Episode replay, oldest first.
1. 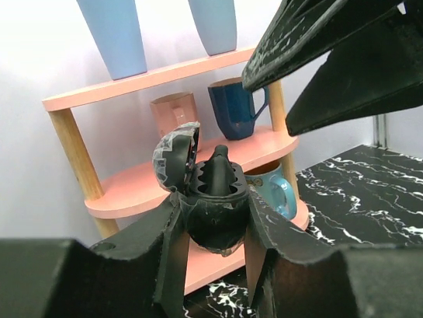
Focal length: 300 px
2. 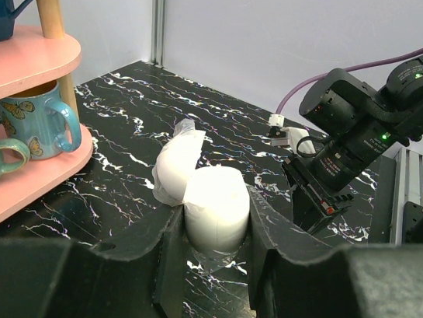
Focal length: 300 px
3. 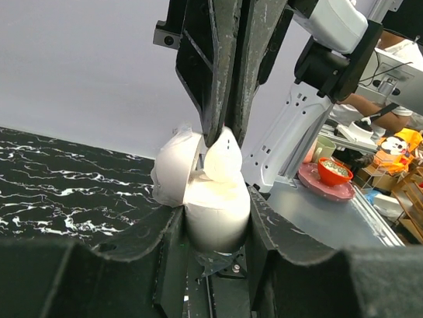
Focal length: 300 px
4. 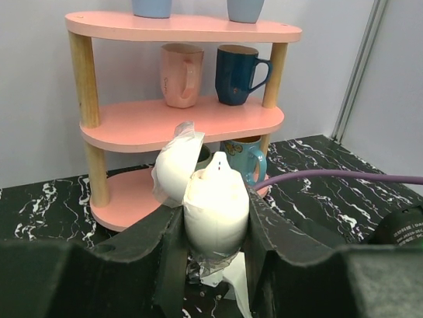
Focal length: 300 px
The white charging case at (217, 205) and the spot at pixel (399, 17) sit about 94.7 centimetres from each other.
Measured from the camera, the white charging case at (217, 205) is 10.2 centimetres away.
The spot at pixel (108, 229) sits 57.4 centimetres from the camera.
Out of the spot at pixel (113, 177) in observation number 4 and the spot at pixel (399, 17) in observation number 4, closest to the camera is the spot at pixel (113, 177) in observation number 4.
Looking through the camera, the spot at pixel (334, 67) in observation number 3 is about 46.7 centimetres away.
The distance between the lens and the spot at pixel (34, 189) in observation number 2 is 44.2 centimetres.
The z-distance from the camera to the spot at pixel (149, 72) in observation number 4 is 65.4 centimetres.
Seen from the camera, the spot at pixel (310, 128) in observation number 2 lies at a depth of 73.5 centimetres.
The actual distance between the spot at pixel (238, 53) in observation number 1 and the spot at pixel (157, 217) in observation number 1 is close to 38.1 centimetres.
